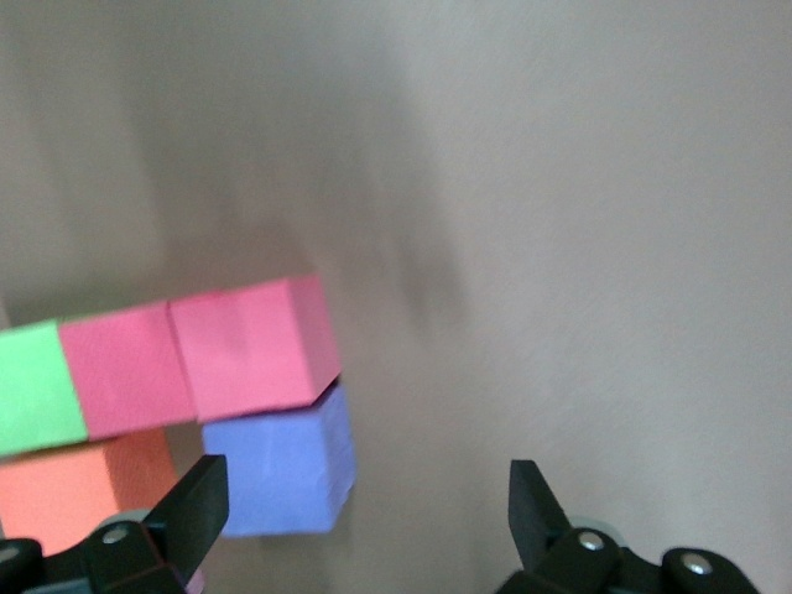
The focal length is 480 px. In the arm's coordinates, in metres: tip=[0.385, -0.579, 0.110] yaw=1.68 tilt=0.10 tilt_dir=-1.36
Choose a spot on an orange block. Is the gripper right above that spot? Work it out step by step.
Orange block: at (58, 491)
Going straight down, the gripper lands at: (402, 388)
Error right in the image ~ -0.171 m
Error up in the image ~ -0.038 m
Image right, in the arm's axes = (cos(yaw), sin(yaw)) = (cos(1.68), sin(1.68)) = (-0.109, 0.994)
Image up, in the arm's axes = (-sin(yaw), cos(yaw)) = (-0.994, -0.109)
Move = error right * image right + error up * image up = -0.171 * (-0.109, 0.994) + (-0.038) * (-0.994, -0.109) = (0.056, -0.166) m
Goal = tip + move = (0.385, -0.579) + (0.056, -0.166) = (0.441, -0.745) m
Distance to move = sqrt(0.056**2 + (-0.166)**2) = 0.175 m
Lined up (within 0.02 m)? 0.175 >= 0.02, so no
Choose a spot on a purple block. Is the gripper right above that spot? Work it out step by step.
Purple block: at (292, 457)
Going straight down, the gripper lands at: (402, 388)
Error right in the image ~ -0.048 m
Error up in the image ~ -0.018 m
Image right, in the arm's axes = (cos(yaw), sin(yaw)) = (cos(1.68), sin(1.68)) = (-0.109, 0.994)
Image up, in the arm's axes = (-sin(yaw), cos(yaw)) = (-0.994, -0.109)
Move = error right * image right + error up * image up = -0.048 * (-0.109, 0.994) + (-0.018) * (-0.994, -0.109) = (0.023, -0.046) m
Goal = tip + move = (0.385, -0.579) + (0.023, -0.046) = (0.408, -0.625) m
Distance to move = sqrt(0.023**2 + (-0.046)**2) = 0.051 m
Lined up (within 0.02 m)? 0.051 >= 0.02, so no
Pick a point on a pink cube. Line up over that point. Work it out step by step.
Pink cube: at (260, 352)
Going straight down, the gripper lands at: (402, 388)
Error right in the image ~ -0.062 m
Error up in the image ~ 0.034 m
Image right, in the arm's axes = (cos(yaw), sin(yaw)) = (cos(1.68), sin(1.68)) = (-0.109, 0.994)
Image up, in the arm's axes = (-sin(yaw), cos(yaw)) = (-0.994, -0.109)
Move = error right * image right + error up * image up = -0.062 * (-0.109, 0.994) + 0.034 * (-0.994, -0.109) = (-0.027, -0.065) m
Goal = tip + move = (0.385, -0.579) + (-0.027, -0.065) = (0.358, -0.644) m
Distance to move = sqrt((-0.027)**2 + (-0.065)**2) = 0.070 m
Lined up to begin with (within 0.02 m)? 0.070 >= 0.02, so no
